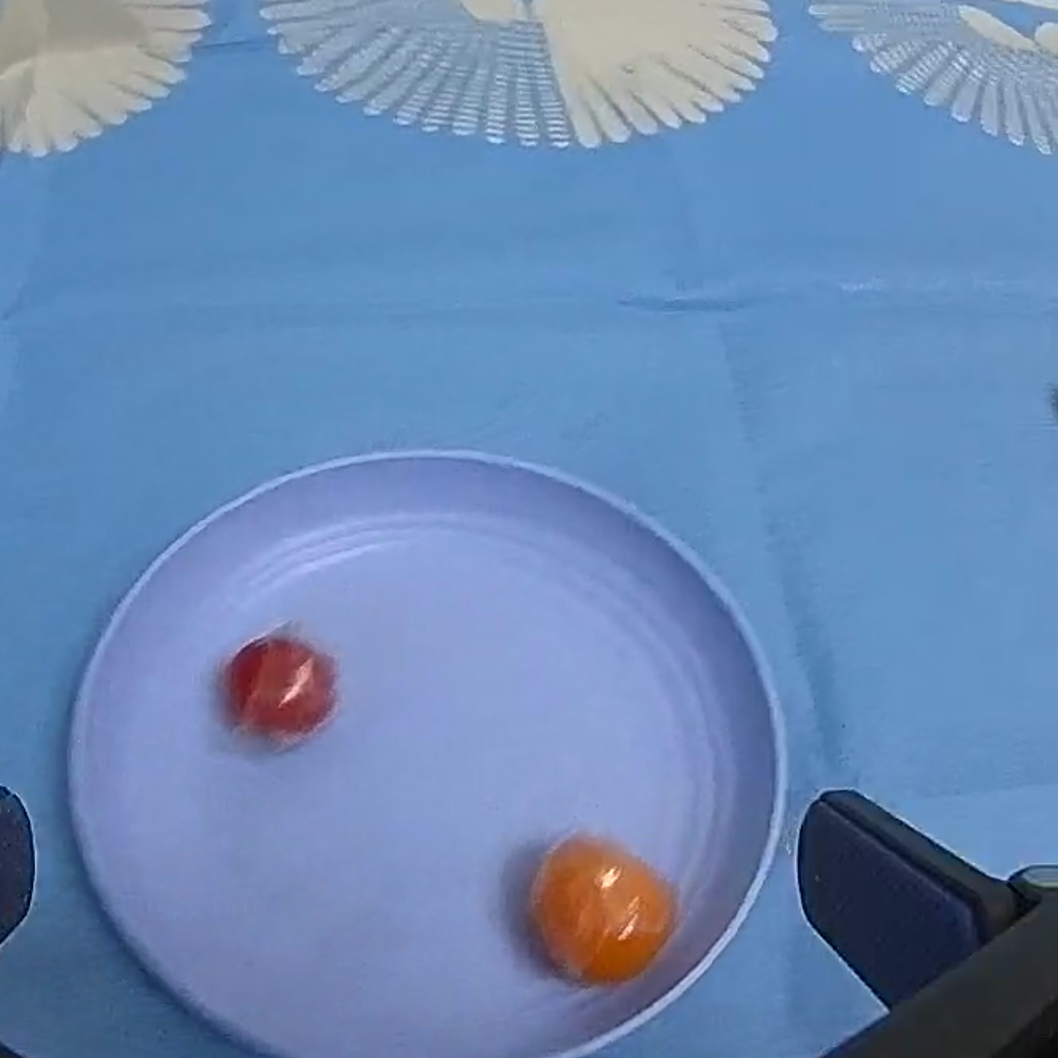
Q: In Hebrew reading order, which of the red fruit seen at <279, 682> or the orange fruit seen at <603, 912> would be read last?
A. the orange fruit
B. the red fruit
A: B
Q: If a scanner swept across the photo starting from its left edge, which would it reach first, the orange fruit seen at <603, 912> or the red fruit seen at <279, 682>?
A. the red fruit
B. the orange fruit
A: A
